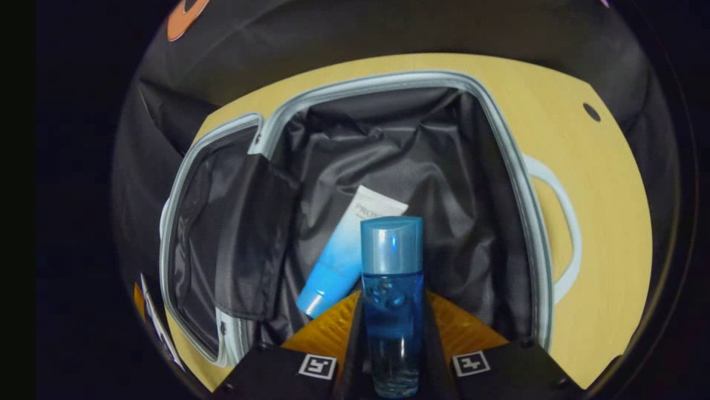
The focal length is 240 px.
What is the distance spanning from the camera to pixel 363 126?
288mm

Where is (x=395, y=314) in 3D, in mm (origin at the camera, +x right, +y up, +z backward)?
(18, -62, -104)

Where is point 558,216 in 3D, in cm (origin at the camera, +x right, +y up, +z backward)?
(21.7, -1.7, -19.5)

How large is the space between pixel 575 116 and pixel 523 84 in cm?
10.9

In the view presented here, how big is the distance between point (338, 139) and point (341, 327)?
25.5cm

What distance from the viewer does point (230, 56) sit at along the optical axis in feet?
1.225

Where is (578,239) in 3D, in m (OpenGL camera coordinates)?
(0.236, -0.045, -0.176)

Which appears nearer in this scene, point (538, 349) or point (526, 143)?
point (538, 349)

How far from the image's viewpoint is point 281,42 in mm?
396

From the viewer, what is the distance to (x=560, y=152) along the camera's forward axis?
226 mm

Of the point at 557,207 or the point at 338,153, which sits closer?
the point at 557,207

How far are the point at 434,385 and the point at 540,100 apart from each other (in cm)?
42.7

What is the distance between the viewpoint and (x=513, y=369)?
0.046 metres

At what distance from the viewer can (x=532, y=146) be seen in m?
0.239

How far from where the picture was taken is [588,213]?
0.182m

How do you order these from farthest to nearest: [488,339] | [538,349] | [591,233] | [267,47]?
[267,47] → [591,233] → [488,339] → [538,349]

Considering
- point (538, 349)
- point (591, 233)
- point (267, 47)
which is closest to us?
point (538, 349)

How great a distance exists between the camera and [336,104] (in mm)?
269

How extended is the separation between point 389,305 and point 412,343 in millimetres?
28

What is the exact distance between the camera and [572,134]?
233 mm

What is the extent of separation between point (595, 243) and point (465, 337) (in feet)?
0.771

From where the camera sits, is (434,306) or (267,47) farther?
(267,47)

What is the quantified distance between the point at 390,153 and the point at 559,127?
255 mm
